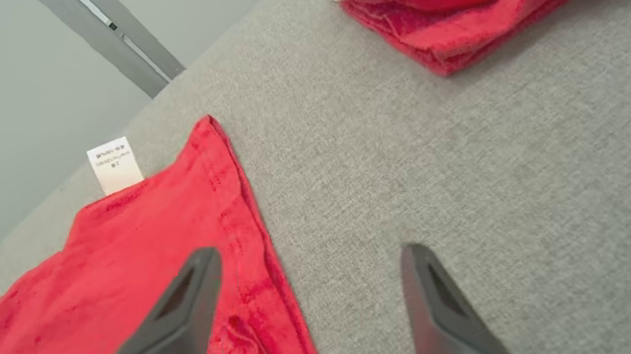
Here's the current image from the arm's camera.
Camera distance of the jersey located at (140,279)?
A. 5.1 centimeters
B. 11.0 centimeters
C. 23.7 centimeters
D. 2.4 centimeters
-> C.
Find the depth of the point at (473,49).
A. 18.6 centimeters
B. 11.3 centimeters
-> A.
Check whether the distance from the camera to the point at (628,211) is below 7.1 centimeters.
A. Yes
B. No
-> B.
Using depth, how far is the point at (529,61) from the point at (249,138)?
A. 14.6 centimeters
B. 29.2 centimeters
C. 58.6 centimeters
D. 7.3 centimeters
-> A.
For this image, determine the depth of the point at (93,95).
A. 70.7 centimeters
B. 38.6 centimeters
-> A.
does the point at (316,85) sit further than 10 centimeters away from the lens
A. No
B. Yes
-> B.
